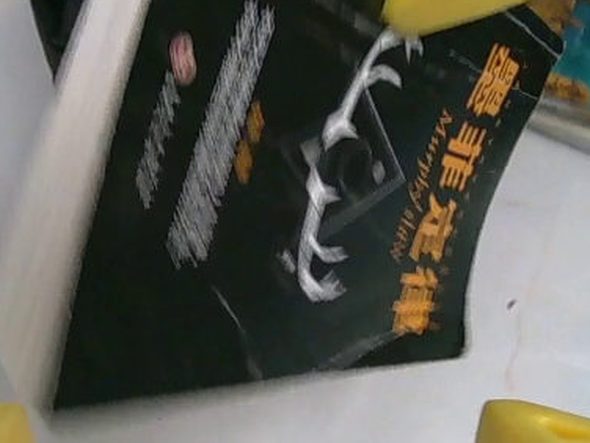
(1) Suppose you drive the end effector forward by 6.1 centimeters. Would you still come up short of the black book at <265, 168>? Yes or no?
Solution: Yes.
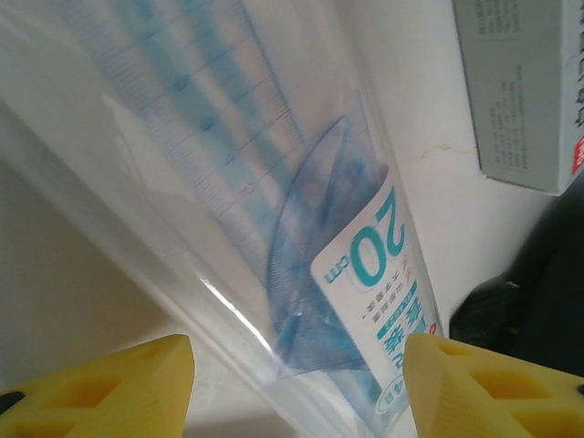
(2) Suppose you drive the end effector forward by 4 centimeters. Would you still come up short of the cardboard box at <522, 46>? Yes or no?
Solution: Yes.
